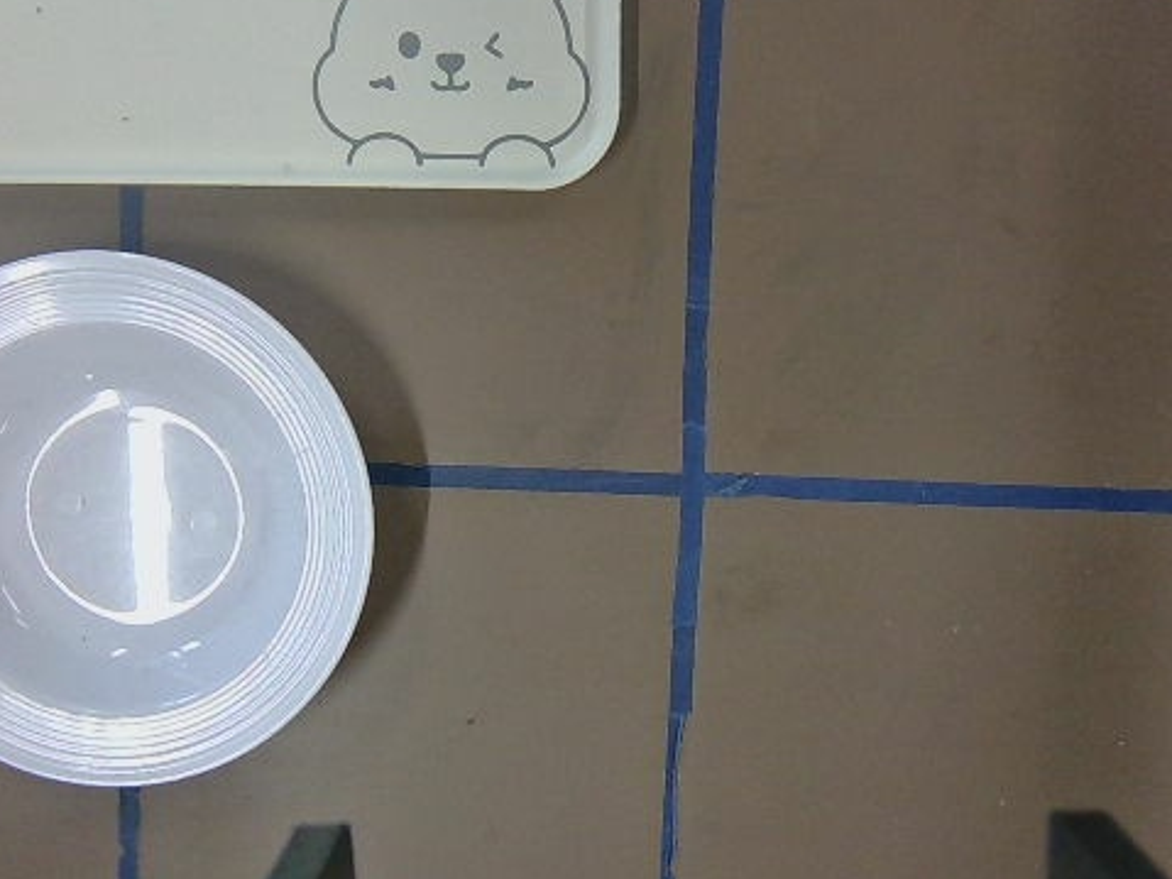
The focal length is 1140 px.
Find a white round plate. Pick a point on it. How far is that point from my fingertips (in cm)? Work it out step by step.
Where the fingertips would meet: at (693, 843), depth ≈ 16.0 cm
White round plate: at (106, 488), depth ≈ 49.2 cm
Forward = object depth - fingertip depth = 49.2 - 16.0 = 33.2 cm
Right of the fingertips ≈ -22.9 cm
Down from the fingertips ≈ -3.4 cm
Distance = sqrt(forward^2 + right^2 + down^2) = sqrt(33.2^2 + (-22.9)^2 + (-3.4)^2) = 40.5 cm
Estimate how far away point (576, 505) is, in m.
0.495
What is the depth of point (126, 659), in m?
0.494
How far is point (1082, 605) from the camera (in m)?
0.495
